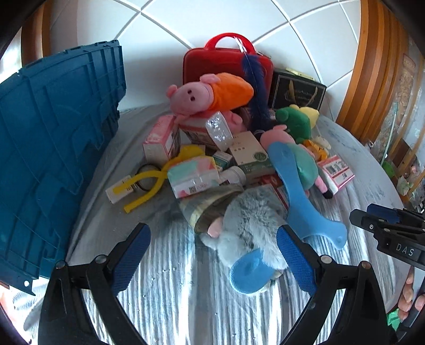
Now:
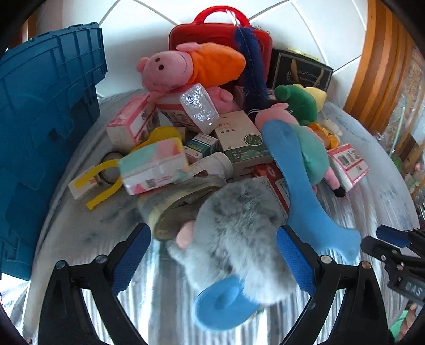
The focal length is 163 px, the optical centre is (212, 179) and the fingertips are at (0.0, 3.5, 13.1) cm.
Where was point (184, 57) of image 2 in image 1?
[207, 89]
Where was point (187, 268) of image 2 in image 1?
[219, 251]
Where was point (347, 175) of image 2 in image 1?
[333, 181]
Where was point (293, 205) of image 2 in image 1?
[291, 204]
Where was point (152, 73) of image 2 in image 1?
[184, 102]
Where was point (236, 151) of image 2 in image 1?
[247, 165]
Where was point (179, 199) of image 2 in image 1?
[215, 201]
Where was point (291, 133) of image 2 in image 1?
[289, 152]
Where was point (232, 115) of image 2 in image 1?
[242, 136]
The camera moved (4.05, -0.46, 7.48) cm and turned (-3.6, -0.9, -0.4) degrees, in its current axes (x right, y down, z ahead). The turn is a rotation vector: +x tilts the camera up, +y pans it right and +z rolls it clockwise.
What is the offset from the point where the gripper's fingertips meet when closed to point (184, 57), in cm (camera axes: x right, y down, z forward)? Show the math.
Match in image 1: (207, 89)
Lens distortion: too large to triangulate
Depth ≈ 20.2 cm
Right of the camera ≈ -4.3 cm
Down from the camera ≈ -19.1 cm
Offset = (right, down, depth) − fingertips = (-4.3, -19.1, 20.2) − (0.0, 3.5, 13.1) = (-4.3, -22.6, 7.1) cm
Between the fingers? no
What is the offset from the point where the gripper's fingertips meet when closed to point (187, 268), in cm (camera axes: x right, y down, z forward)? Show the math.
Match in image 1: (219, 251)
Lens distortion: too large to triangulate
Depth ≈ 15.2 cm
Right of the camera ≈ -2.6 cm
Down from the camera ≈ 9.4 cm
Offset = (right, down, depth) − fingertips = (-2.6, 9.4, 15.2) − (0.0, 3.5, 13.1) = (-2.6, 5.9, 2.1) cm
Between the fingers? no
